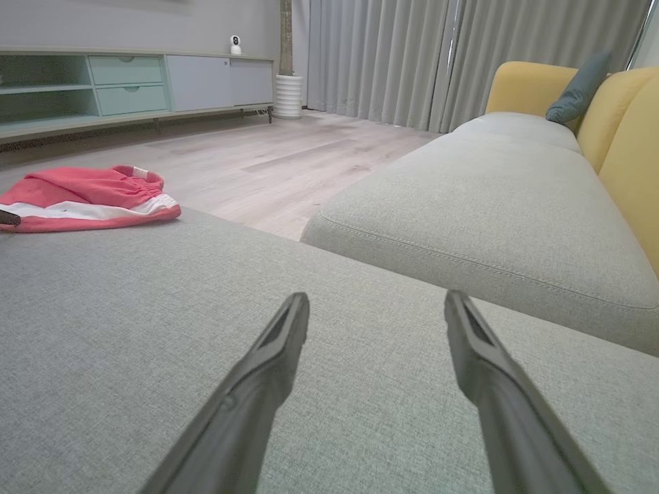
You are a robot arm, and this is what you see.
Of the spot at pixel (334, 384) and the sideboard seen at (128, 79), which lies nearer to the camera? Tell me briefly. The spot at pixel (334, 384) is in front.
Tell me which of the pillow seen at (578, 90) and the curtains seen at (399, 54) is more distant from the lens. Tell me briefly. The curtains sits farther back.
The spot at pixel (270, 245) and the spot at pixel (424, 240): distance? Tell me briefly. About 225 millimeters, straight-line.
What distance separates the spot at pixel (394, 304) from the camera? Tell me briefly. Close to 283 millimeters.
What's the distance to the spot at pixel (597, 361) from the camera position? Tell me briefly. Roughly 229 millimeters.
